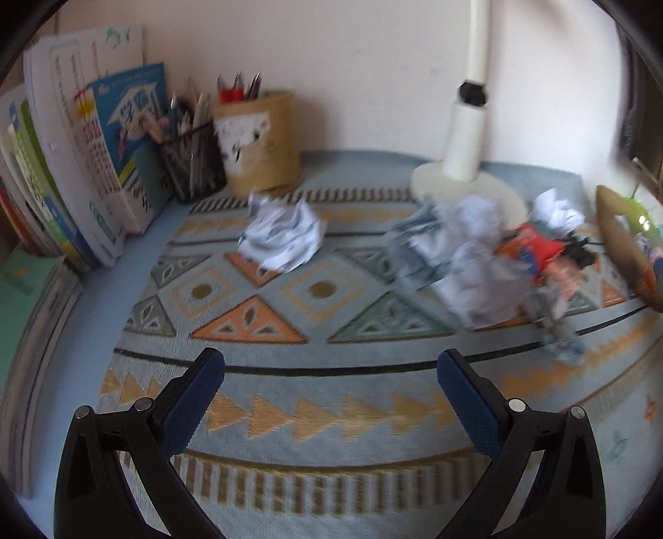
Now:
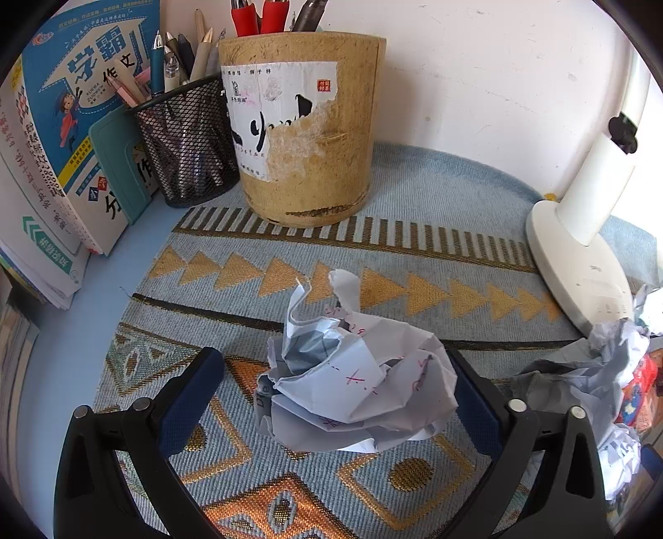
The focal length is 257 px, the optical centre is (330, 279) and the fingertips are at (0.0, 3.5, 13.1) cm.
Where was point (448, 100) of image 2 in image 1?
[346, 113]
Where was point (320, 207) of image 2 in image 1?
[271, 186]
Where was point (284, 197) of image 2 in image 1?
[251, 183]
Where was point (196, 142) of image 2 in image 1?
[199, 162]
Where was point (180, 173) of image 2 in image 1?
[190, 182]
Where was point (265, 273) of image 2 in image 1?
[245, 220]
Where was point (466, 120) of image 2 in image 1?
[360, 122]
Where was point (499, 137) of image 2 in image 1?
[387, 127]
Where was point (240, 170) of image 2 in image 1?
[226, 174]
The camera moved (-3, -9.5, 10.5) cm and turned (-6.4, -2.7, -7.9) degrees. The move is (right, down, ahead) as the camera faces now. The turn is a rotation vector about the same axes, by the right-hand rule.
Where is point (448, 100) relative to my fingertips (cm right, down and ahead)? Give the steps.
Same point in image 1: (346, 113)
Lens distortion: too large to triangulate
Depth by eye: about 15.6 cm
Right of the camera: about 9.8 cm
Down from the camera: about -14.8 cm
Offset = (right, down, depth) - fingertips = (9.8, -14.8, 15.6) - (0.0, 3.5, 13.1) = (9.8, -18.3, 2.5) cm
Would closing now pinch that exact spot? no
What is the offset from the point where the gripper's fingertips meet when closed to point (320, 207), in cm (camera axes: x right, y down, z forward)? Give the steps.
Same point in image 1: (271, 186)
Lens distortion: too large to triangulate
Depth by eye: about 14.9 cm
Right of the camera = (x - centre x) * depth / focal length = (320 - 330) * 14.9 / 257 = -0.6 cm
Down from the camera = (y - centre y) * depth / focal length = (207 - 279) * 14.9 / 257 = -4.2 cm
Offset = (right, down, depth) - fingertips = (-0.6, -4.2, 14.9) - (0.0, 3.5, 13.1) = (-0.6, -7.7, 1.8) cm
Would closing now pinch that exact spot? no
